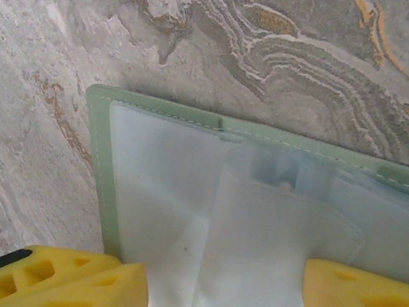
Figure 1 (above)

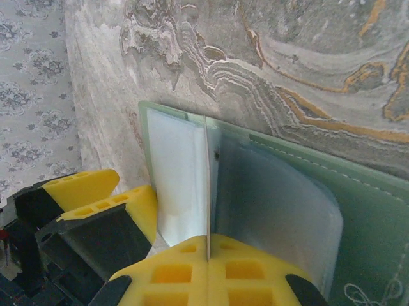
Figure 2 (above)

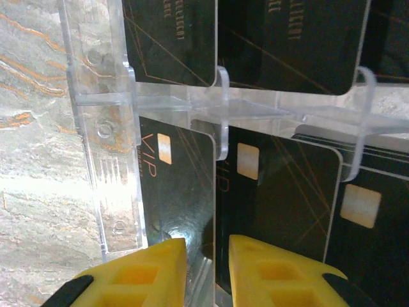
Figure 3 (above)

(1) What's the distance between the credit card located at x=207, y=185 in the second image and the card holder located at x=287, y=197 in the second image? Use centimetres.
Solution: 4
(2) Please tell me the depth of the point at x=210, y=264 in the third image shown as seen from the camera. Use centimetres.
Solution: 9
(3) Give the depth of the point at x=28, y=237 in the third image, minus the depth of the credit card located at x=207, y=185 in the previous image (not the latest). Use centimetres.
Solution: 2
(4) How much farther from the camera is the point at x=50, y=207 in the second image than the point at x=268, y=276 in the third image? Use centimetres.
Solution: 14
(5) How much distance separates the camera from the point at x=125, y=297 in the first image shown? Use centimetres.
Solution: 8
